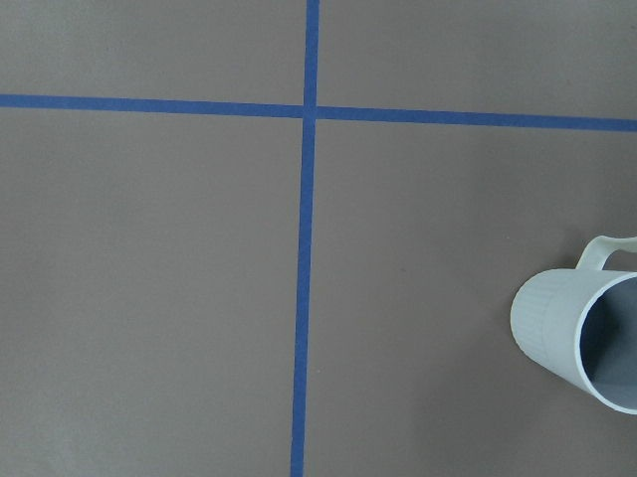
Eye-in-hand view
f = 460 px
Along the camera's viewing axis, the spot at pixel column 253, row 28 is 14.0 in out.
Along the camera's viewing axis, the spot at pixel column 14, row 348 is 13.7 in out.
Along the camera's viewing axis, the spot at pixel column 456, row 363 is 14.1 in out.
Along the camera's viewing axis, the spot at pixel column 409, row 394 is 14.1 in out.
